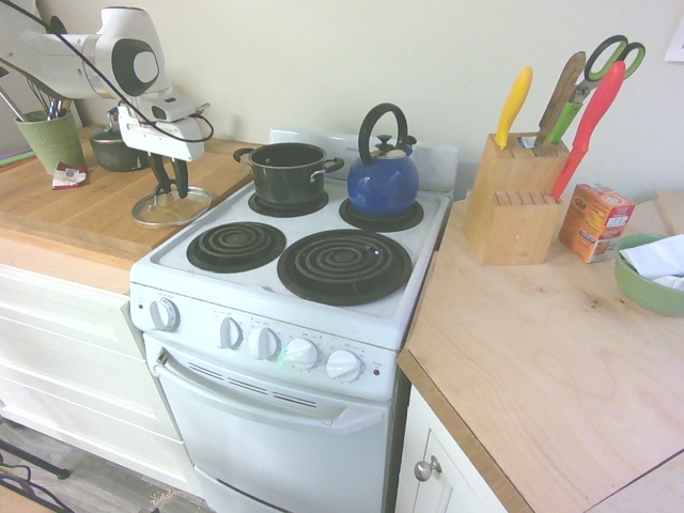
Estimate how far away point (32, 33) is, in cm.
60.2
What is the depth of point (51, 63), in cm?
62.7
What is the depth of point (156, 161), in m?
0.858
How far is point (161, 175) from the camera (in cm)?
87.9
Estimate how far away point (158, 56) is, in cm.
72.7
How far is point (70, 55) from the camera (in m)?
0.624
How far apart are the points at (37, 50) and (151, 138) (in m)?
0.225
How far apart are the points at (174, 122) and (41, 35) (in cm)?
21.6
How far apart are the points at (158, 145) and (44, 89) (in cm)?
19.8
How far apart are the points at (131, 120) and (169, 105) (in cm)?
12.0
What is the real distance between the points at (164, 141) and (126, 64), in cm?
17.9
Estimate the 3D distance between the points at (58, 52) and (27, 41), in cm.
4.2
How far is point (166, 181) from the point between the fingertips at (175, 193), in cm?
3.4
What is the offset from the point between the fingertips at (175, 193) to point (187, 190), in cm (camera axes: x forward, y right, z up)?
-1.9, 3.3, 0.4
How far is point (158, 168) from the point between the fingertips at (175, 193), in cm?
6.2
